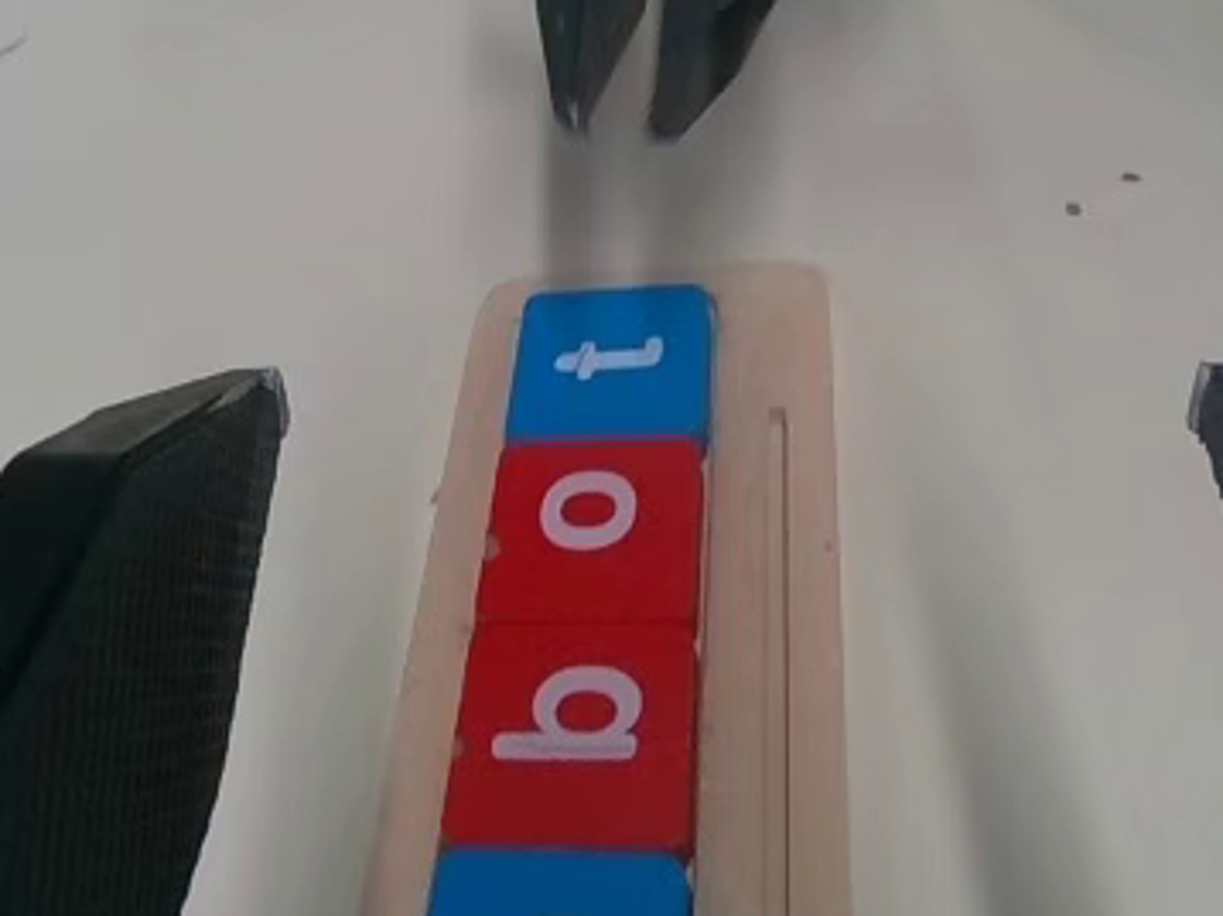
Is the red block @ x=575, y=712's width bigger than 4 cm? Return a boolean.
False
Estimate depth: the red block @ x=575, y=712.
About 16.7 cm.
